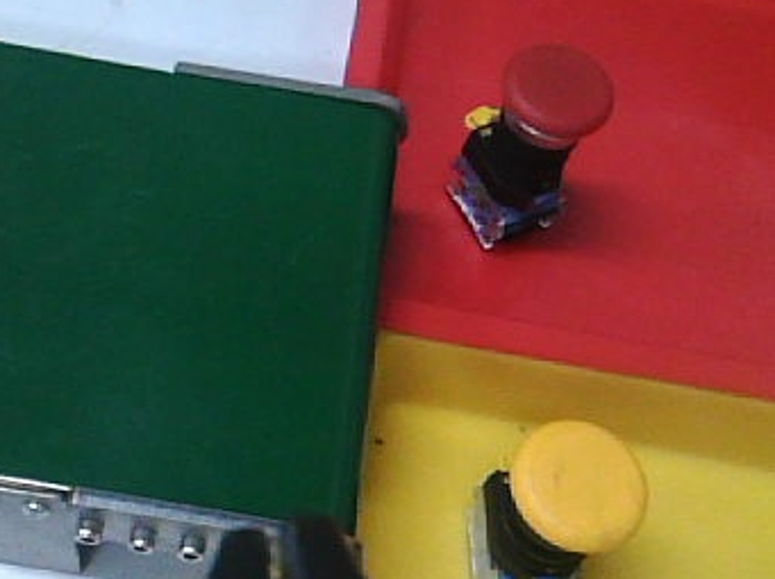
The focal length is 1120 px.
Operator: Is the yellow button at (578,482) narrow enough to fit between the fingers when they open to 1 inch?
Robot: no
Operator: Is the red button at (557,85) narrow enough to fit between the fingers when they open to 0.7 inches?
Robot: no
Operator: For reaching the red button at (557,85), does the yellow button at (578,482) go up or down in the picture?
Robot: up
